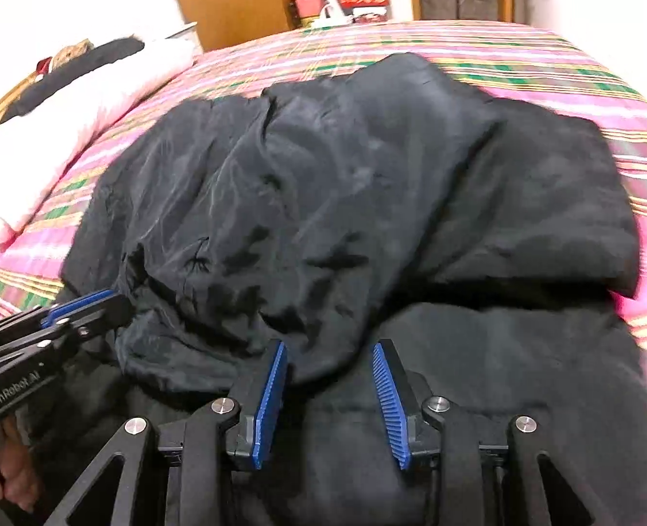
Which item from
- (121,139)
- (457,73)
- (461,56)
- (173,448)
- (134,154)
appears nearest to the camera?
(173,448)

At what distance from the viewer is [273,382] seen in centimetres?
8.2

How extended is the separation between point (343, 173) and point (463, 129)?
72mm

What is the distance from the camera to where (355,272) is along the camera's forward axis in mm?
131

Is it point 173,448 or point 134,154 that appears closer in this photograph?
point 173,448

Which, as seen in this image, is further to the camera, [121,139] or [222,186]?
[121,139]

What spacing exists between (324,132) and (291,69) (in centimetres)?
48.2

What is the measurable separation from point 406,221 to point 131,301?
0.539ft

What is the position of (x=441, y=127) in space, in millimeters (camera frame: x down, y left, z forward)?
(-75, -64, 143)

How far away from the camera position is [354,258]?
0.434 feet

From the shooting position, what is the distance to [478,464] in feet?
0.155

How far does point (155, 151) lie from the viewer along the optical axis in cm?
21.5

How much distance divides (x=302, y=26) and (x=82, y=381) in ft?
8.391

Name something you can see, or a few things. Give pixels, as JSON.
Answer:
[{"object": "white pillow", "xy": [64, 137]}]

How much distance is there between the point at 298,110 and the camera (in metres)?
0.174

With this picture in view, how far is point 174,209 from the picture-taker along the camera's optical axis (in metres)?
0.166

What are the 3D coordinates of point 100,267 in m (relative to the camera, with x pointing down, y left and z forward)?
(0.002, 0.173, 0.184)

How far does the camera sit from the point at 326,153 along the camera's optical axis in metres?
0.154
